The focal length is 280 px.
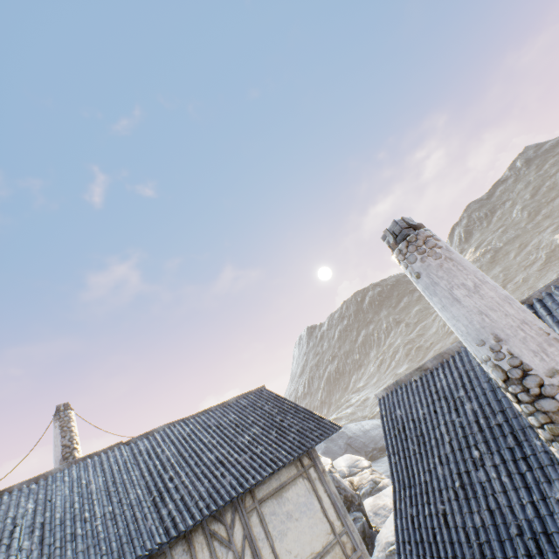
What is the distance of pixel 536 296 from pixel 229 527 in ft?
28.8

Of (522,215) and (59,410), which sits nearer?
(59,410)

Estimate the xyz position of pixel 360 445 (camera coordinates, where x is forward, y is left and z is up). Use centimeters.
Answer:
(3170, -916, -1887)

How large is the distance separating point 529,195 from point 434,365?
312ft

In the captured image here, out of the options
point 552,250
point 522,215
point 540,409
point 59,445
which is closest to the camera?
point 540,409

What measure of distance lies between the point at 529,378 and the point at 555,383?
0.74ft

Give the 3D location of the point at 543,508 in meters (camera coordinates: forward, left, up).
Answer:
(4.29, -4.05, -3.52)

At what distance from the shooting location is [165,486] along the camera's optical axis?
750 cm

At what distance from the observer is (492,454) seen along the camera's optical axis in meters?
5.31

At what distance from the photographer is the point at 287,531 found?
743 centimetres

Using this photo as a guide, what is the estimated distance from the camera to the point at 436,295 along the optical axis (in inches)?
165

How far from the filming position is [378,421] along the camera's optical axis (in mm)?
37125

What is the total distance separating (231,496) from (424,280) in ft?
22.7

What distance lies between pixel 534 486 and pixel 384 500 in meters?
16.3

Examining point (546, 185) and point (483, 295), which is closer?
point (483, 295)

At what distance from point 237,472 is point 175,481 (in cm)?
164

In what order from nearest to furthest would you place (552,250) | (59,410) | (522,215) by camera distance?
(59,410) → (552,250) → (522,215)

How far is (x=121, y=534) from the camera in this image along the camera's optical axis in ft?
19.9

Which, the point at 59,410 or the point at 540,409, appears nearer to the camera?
the point at 540,409

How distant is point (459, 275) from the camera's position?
4.00 metres

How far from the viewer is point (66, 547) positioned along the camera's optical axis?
5906 millimetres

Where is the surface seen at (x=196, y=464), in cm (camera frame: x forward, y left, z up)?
(824, 246, -545)

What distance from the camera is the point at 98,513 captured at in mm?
6730
